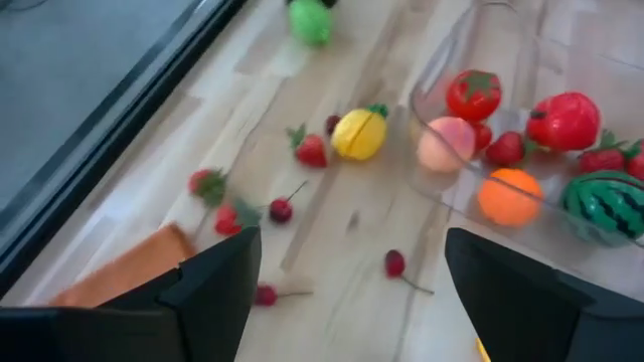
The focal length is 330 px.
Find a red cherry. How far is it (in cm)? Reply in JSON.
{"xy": [394, 259], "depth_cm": 28.1}
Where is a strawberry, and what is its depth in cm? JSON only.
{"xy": [307, 144], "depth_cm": 33.2}
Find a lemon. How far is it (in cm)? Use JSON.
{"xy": [358, 136], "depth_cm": 32.1}
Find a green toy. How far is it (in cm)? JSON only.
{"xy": [602, 195], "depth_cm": 25.4}
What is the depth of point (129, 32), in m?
1.905
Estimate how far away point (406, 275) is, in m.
0.291
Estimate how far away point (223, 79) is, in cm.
41.9
